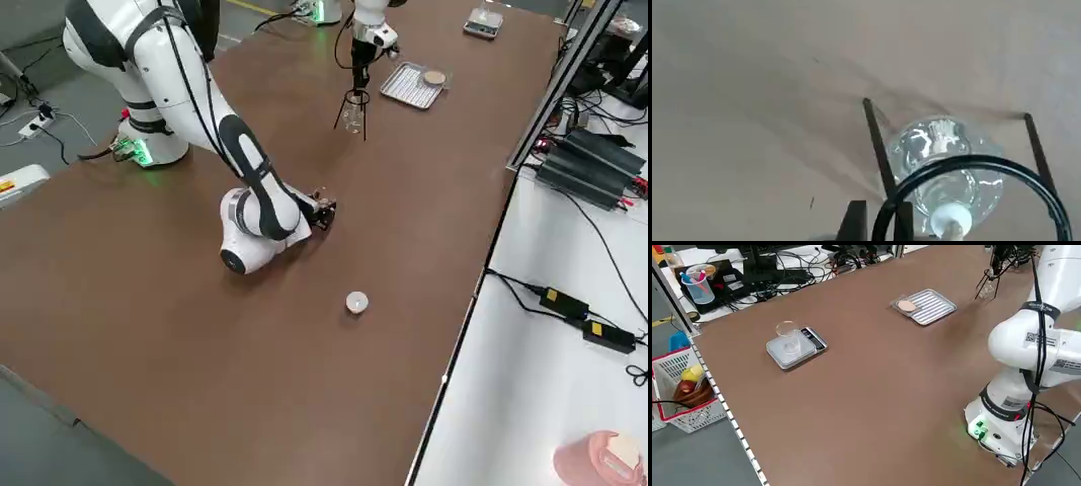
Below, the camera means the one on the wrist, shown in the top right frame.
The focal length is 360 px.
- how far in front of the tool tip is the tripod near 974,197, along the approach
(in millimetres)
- about 51 millimetres
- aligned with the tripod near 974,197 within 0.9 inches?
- no
